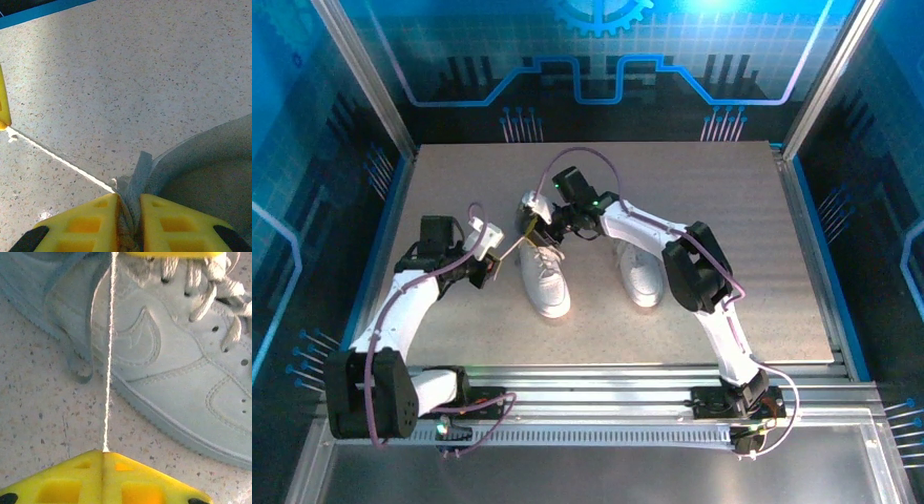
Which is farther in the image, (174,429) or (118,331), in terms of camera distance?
(174,429)

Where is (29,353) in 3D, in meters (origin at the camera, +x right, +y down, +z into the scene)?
(-0.076, -0.019, 0.207)

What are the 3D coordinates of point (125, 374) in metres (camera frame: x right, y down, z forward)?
(-0.001, -0.002, 0.167)

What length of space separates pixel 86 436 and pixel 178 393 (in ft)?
0.252

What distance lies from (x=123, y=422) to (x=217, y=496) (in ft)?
0.276

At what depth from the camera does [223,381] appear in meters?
0.156

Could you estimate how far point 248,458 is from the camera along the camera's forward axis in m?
0.182

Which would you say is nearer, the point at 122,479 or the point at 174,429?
the point at 122,479

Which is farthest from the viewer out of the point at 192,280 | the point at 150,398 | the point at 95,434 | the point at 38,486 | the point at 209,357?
the point at 95,434

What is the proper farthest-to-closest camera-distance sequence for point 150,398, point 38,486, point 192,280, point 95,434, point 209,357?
point 95,434 > point 150,398 > point 209,357 > point 192,280 > point 38,486

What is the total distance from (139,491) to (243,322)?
0.110m

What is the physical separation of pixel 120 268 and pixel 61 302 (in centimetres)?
3.8

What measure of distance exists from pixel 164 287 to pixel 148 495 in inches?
3.66

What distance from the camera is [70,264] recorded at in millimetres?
121

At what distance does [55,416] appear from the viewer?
0.200 m

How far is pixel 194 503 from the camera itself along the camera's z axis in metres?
0.064

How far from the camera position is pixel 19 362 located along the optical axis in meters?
0.204

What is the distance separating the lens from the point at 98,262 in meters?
0.122

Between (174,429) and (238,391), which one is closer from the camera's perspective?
(238,391)

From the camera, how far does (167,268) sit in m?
0.122

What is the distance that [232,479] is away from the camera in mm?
208

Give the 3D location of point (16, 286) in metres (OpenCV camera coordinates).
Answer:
(-0.071, -0.060, 0.168)

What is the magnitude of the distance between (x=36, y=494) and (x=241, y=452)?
0.492ft
